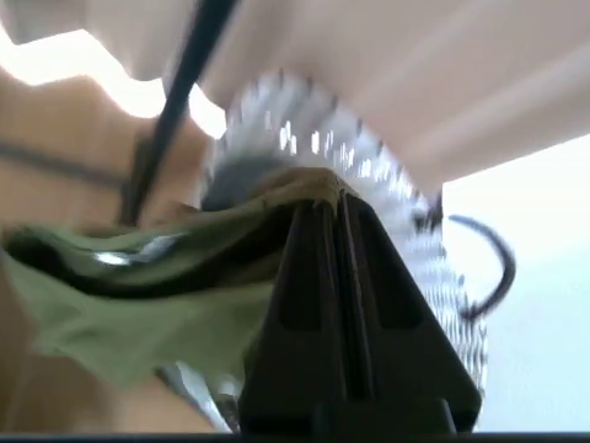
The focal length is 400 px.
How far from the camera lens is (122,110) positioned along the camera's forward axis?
2.400 ft

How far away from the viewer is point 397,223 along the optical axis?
520mm

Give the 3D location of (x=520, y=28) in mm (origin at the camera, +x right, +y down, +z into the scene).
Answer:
(312, -266, 536)

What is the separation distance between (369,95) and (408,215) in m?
0.30

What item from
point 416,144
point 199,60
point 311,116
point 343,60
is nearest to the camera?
point 199,60

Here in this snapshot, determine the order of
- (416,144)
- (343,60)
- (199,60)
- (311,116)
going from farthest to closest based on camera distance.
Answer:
1. (416,144)
2. (343,60)
3. (311,116)
4. (199,60)

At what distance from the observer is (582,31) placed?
52.3 centimetres

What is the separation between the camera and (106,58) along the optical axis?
71.8cm

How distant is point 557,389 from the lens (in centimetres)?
67.6

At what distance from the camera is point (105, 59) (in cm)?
71.9

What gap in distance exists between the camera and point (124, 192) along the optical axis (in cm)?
71.5

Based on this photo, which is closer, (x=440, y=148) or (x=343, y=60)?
(x=343, y=60)

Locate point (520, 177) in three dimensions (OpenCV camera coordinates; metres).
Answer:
(0.478, -0.092, 0.822)

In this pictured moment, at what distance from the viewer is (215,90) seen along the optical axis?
0.76 meters

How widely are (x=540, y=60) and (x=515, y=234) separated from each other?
360 millimetres

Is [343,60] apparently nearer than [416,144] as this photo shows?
Yes

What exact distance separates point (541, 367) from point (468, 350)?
335 millimetres

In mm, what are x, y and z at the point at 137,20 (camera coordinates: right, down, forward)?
(-243, -311, 618)

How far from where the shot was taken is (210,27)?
0.18 m

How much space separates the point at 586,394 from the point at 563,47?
552 millimetres

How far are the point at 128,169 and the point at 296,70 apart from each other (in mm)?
348

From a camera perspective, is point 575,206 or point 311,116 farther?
point 575,206

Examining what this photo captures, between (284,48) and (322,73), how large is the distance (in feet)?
0.27
